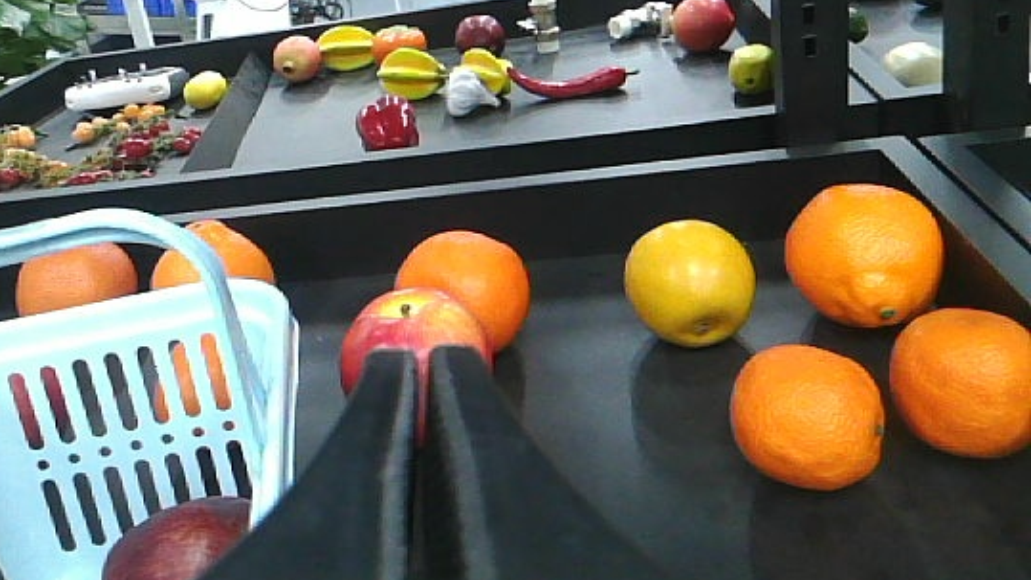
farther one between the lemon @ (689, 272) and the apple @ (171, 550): lemon
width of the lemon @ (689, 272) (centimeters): 8
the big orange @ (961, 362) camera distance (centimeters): 48
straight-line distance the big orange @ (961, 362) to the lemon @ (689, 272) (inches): 6
